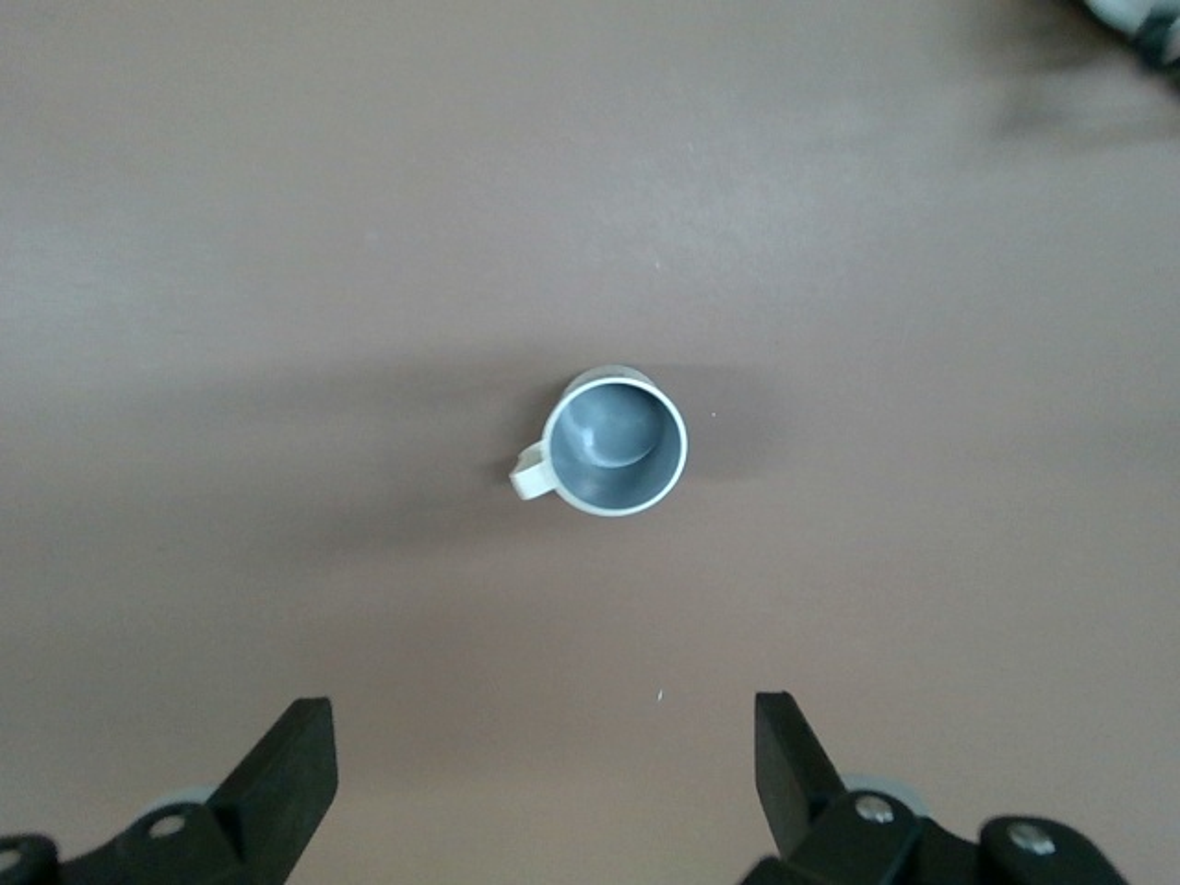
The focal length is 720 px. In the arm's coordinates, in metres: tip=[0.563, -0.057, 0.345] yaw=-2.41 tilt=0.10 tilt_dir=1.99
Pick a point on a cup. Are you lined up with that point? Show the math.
Cup: at (613, 450)
Going straight down, the gripper lands at: (589, 426)
Offset right in the picture ≈ 0.016 m
Offset up in the picture ≈ -0.018 m
Picture right, in the arm's axes = (cos(yaw), sin(yaw)) = (cos(-2.41), sin(-2.41)) = (-0.744, -0.668)
Picture up, in the arm's axes = (-sin(yaw), cos(yaw)) = (0.668, -0.744)
Move = offset right × picture right + offset up × picture up = 0.016 × (-0.744, -0.668) + (-0.018) × (0.668, -0.744) = (-0.024, 0.003) m
Goal = tip + move = (0.563, -0.057) + (-0.024, 0.003) = (0.539, -0.054) m
Length of the move = √((-0.024)² + 0.003²) = 0.024 m
Lined up (within 0.02 m)? 0.024 ≥ 0.02, so no
